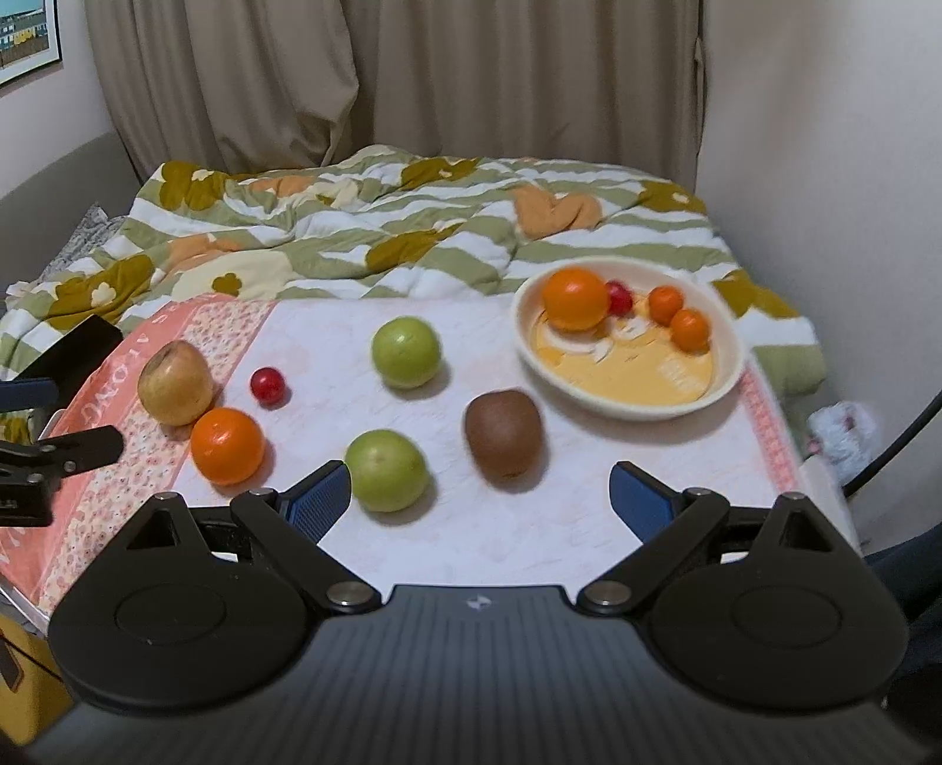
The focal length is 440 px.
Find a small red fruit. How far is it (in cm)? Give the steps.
Pixel: (620, 298)
Opposite edges: (618, 281), (622, 318)
Size in the image = sqrt((622 - 618)**2 + (318 - 281)**2) = 37 px
True size ~ 3.4 cm
Distance = focal length * true size / size in the image = 440 * 3.4 / 37 = 40.4 cm
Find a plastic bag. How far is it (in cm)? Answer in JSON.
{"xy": [842, 436], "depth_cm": 56.8}
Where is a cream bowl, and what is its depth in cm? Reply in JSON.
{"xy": [730, 377], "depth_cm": 29.3}
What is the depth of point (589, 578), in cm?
22.8
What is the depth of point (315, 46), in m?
1.030
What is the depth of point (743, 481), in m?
0.263
